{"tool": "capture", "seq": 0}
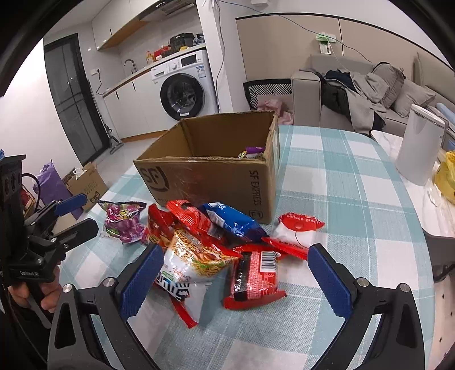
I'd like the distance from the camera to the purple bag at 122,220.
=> 0.227 m
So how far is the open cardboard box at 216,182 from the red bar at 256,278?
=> 0.116 m
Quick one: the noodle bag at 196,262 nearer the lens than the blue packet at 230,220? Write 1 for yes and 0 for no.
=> 1
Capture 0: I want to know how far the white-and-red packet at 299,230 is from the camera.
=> 0.190 m
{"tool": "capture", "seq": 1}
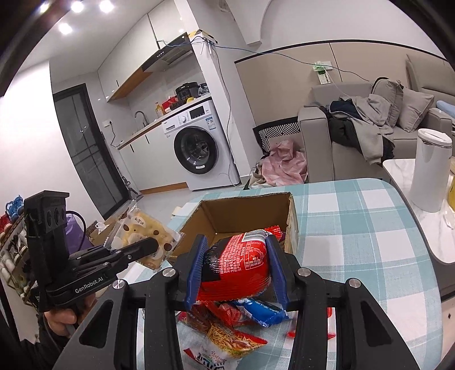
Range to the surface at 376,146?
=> 0.830 m
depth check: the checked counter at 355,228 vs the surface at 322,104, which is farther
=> the surface at 322,104
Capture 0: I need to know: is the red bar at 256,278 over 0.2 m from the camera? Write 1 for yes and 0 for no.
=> 0
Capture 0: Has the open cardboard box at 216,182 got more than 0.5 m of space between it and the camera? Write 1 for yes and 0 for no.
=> 0
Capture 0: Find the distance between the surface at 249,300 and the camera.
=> 0.149 m
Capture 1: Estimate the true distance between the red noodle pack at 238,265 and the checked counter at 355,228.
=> 0.325 m
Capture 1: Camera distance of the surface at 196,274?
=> 0.078 m
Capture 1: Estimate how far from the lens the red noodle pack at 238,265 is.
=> 0.090 m
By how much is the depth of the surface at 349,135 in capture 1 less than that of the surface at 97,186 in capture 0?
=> 0.295 m
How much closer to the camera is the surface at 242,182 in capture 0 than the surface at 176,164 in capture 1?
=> 1.959 m
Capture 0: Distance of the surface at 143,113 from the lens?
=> 1.931 m
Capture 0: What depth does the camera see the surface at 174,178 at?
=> 0.225 m
